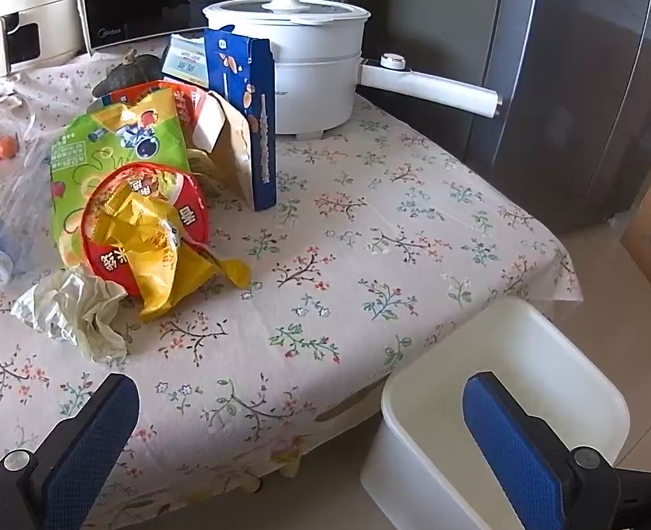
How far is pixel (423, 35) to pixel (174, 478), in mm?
About 801 mm apart.
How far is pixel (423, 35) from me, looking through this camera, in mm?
Estimated at 663 mm.
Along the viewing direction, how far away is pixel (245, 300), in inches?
Approximately 12.4 in.
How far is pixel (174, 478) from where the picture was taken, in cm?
That's 23.7 cm.
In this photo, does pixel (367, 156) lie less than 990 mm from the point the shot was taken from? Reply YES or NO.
YES
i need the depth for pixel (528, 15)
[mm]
427 mm from the camera.
